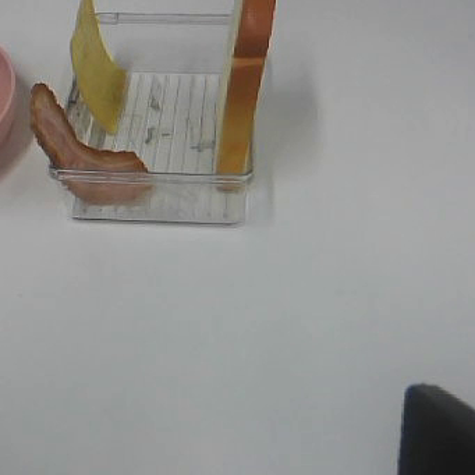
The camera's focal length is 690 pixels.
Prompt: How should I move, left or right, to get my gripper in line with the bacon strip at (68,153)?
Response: Left.

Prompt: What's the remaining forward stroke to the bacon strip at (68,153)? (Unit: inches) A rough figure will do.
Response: 14 inches.

